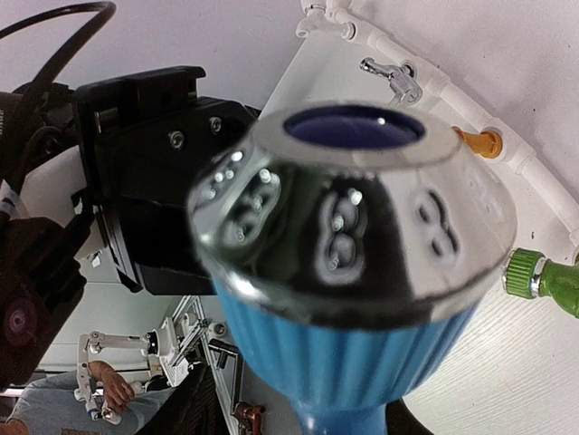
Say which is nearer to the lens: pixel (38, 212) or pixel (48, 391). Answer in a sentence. Pixel (38, 212) is closer.
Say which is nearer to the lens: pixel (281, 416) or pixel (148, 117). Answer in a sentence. Pixel (148, 117) is closer.
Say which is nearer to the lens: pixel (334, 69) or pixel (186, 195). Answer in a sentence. Pixel (186, 195) is closer.
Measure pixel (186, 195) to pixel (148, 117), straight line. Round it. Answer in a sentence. That's roughly 4 centimetres.
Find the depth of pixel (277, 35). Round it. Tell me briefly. 61 centimetres, roughly.
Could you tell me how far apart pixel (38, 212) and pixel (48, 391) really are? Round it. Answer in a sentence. They're about 134 centimetres apart.
